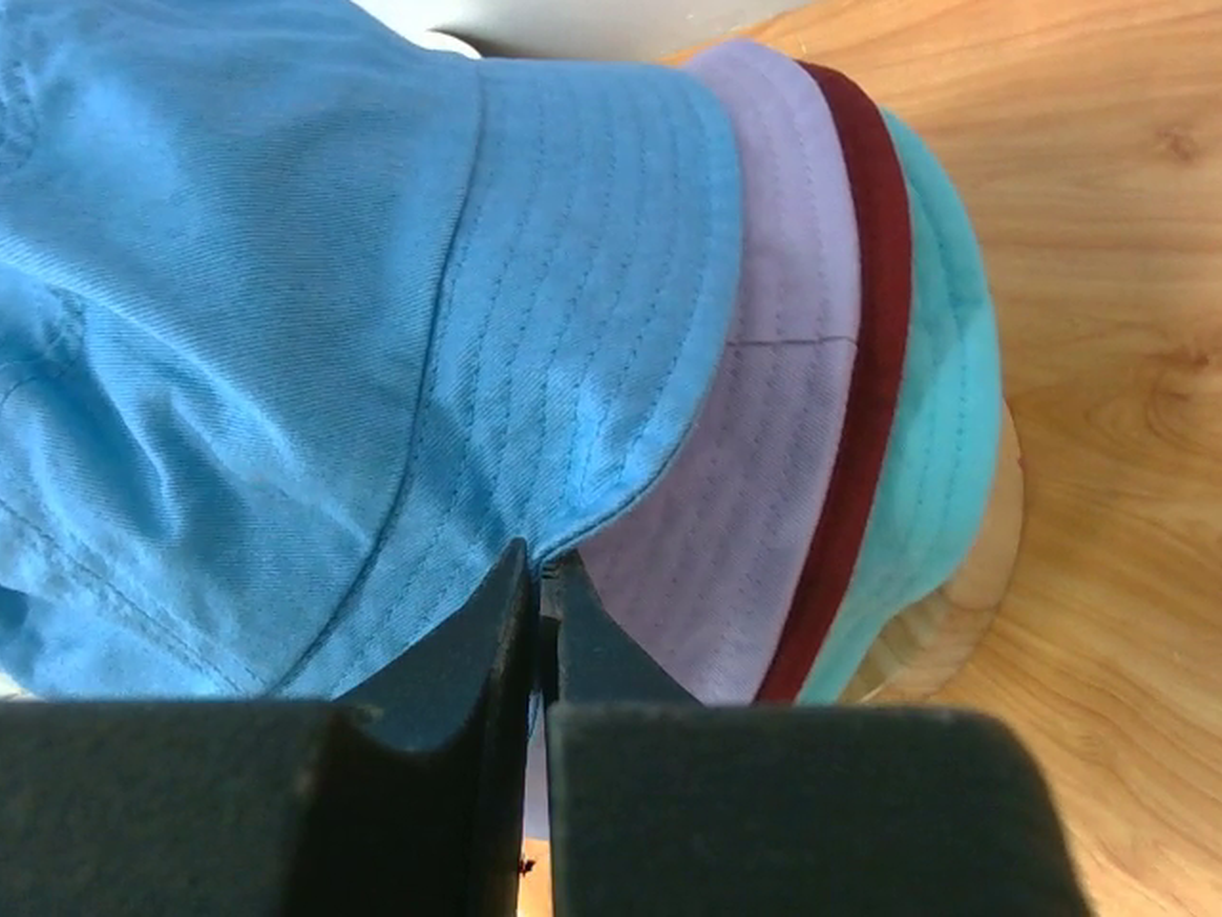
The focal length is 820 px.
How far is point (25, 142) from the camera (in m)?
0.138
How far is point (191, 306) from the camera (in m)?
0.133
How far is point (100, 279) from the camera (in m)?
0.131
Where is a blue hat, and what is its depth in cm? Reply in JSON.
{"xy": [273, 277], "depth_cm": 13.6}
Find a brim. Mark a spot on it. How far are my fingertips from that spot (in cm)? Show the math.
Where the fingertips would meet: pixel (545, 561), depth ≈ 14.9 cm
Brim: pixel (589, 291), depth ≈ 14.0 cm
Forward = object depth − fingertip depth = 14.0 − 14.9 = -0.9 cm
Right of the fingertips ≈ 0.8 cm
Down from the fingertips ≈ -4.7 cm
Straight-line distance = √(forward² + right² + down²) = √((-0.9)² + 0.8² + (-4.7)²) = 4.9 cm
